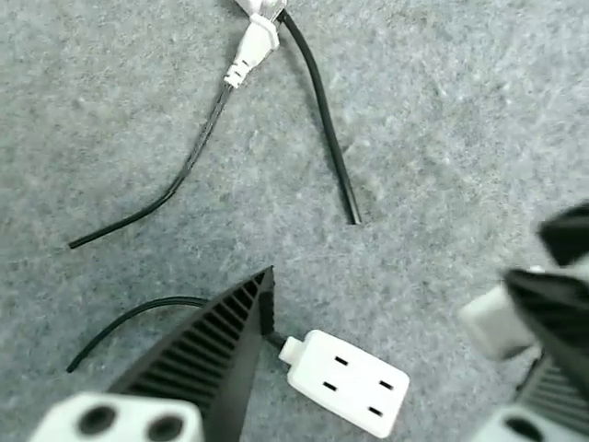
The white outlet socket — depth? (Unit: centimetres) Leave out the unit.

18.0

The white outlet socket width? (Unit: centimetres) Leave out the unit.

2.9

Length of the white outlet socket? (Unit: centimetres) Leave out the unit.

5.6

